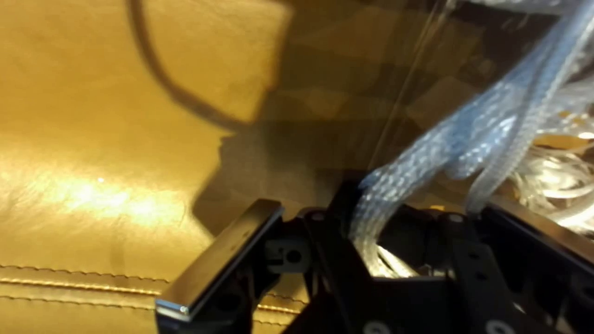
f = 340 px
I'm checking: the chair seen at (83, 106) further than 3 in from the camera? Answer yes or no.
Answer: Yes.
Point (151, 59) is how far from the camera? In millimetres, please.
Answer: It's 124 mm away.
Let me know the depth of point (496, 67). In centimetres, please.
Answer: About 14.0 cm.
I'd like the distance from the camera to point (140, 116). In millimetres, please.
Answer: It's 135 mm away.
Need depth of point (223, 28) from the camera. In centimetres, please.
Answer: Approximately 12.0 cm.
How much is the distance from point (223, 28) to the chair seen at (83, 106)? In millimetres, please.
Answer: About 63 mm.
